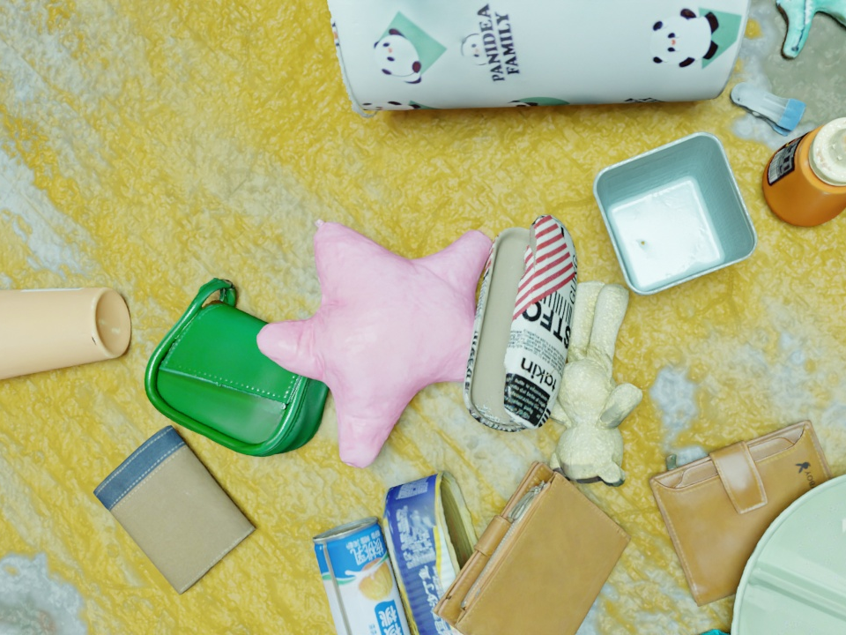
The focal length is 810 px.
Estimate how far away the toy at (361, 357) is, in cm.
61.4
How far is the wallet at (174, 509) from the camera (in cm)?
66.5
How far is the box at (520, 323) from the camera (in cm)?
60.7
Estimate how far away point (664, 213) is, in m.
0.538
